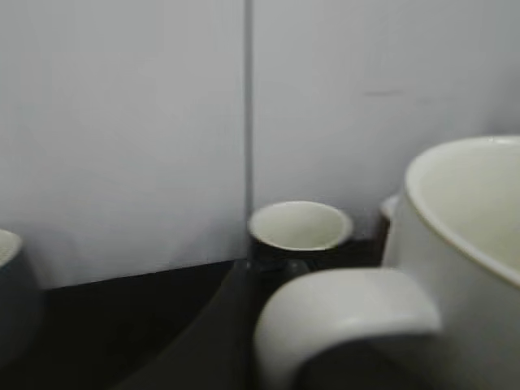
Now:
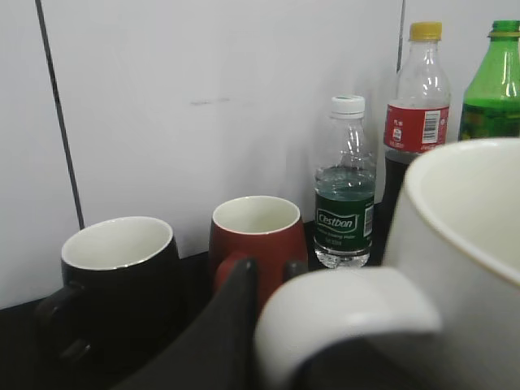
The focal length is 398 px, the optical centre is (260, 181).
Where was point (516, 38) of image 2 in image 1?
out of view
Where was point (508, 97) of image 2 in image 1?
out of view
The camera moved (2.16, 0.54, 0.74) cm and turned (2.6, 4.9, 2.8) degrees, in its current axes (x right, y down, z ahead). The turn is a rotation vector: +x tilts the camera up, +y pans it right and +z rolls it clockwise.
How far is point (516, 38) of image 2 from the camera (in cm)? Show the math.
Same point in image 1: out of view, so can't triangulate
Estimated depth ≈ 34.7 cm
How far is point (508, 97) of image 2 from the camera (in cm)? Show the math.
Same point in image 1: out of view, so can't triangulate
Estimated depth ≈ 34.9 cm
